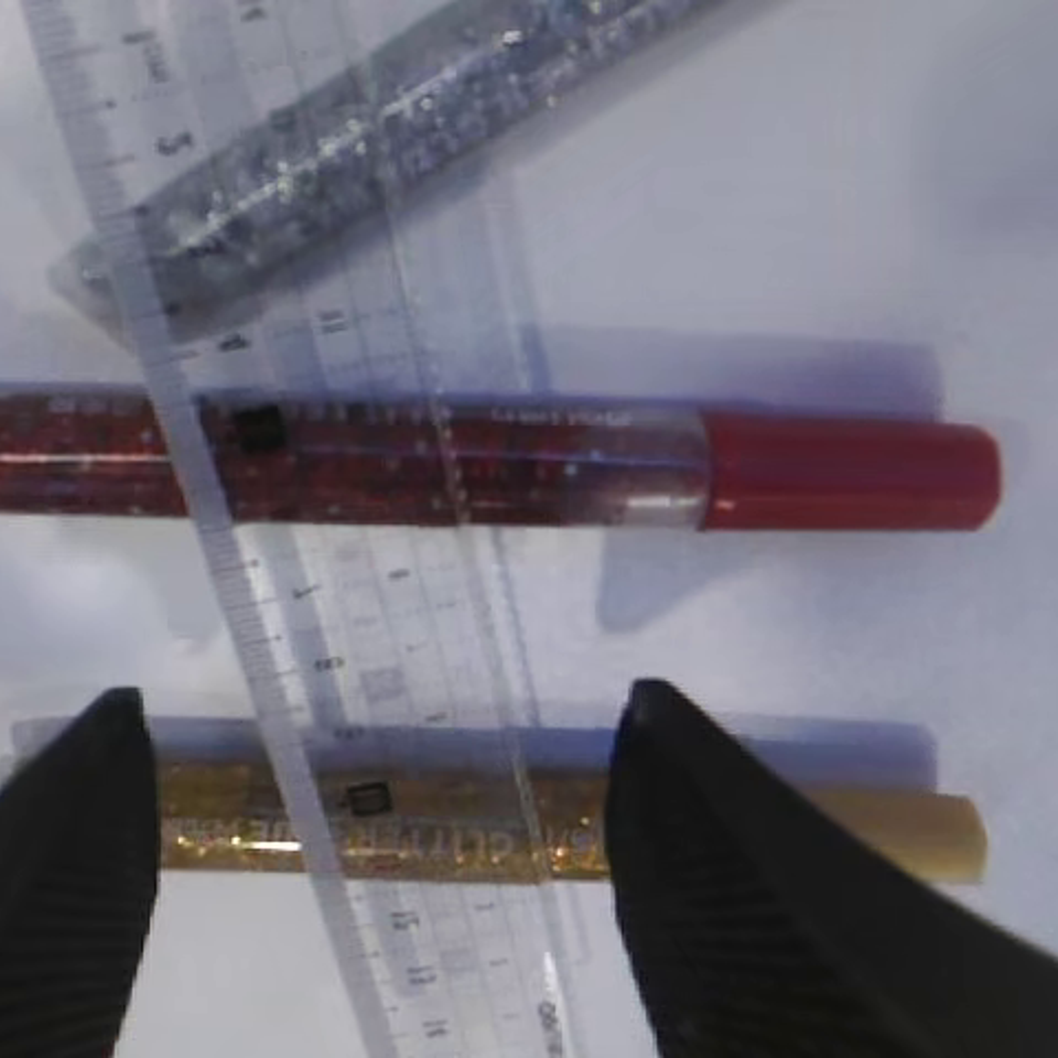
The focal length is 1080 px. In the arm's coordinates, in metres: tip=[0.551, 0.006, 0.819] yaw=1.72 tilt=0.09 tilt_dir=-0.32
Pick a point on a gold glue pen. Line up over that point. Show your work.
Gold glue pen: pixel (558, 829)
Where the gripper would land: (380, 619)
Offset right in the image ~ 0.024 m
Offset up in the image ~ -0.029 m
Image right, in the arm's axes = (cos(yaw), sin(yaw)) = (cos(1.72), sin(1.72)) = (-0.149, 0.989)
Image up, in the arm's axes = (-sin(yaw), cos(yaw)) = (-0.989, -0.149)
Move = offset right * image right + offset up * image up = 0.024 * (-0.149, 0.989) + (-0.029) * (-0.989, -0.149) = (0.025, 0.028) m
Goal = tip + move = (0.551, 0.006) + (0.025, 0.028) = (0.576, 0.034) m
Length of the move = sqrt(0.025**2 + 0.028**2) = 0.038 m
Lined up before the move (within 0.02 m)? 0.038 >= 0.02, so no
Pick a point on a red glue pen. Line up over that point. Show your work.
Red glue pen: pixel (404, 459)
Where the gripper would land: (380, 619)
Offset right in the image ~ 0.003 m
Offset up in the image ~ 0.024 m
Image right, in the arm's axes = (cos(yaw), sin(yaw)) = (cos(1.72), sin(1.72)) = (-0.149, 0.989)
Image up, in the arm's axes = (-sin(yaw), cos(yaw)) = (-0.989, -0.149)
Move = offset right * image right + offset up * image up = 0.003 * (-0.149, 0.989) + 0.024 * (-0.989, -0.149) = (-0.024, -0.001) m
Goal = tip + move = (0.551, 0.006) + (-0.024, -0.001) = (0.527, 0.005) m
Length of the move = sqrt((-0.024)**2 + (-0.001)**2) = 0.024 m
Lined up before the move (within 0.02 m)? 0.024 >= 0.02, so no
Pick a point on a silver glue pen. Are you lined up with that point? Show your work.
Silver glue pen: pixel (404, 124)
Where the gripper would land: (380, 619)
Offset right in the image ~ 0.002 m
Offset up in the image ~ 0.059 m
Image right, in the arm's axes = (cos(yaw), sin(yaw)) = (cos(1.72), sin(1.72)) = (-0.149, 0.989)
Image up, in the arm's axes = (-sin(yaw), cos(yaw)) = (-0.989, -0.149)
Move = offset right * image right + offset up * image up = 0.002 * (-0.149, 0.989) + 0.059 * (-0.989, -0.149) = (-0.059, -0.007) m
Goal = tip + move = (0.551, 0.006) + (-0.059, -0.007) = (0.492, -0.001) m
Length of the move = sqrt((-0.059)**2 + (-0.007)**2) = 0.059 m
Lined up (within 0.02 m)? 0.059 >= 0.02, so no
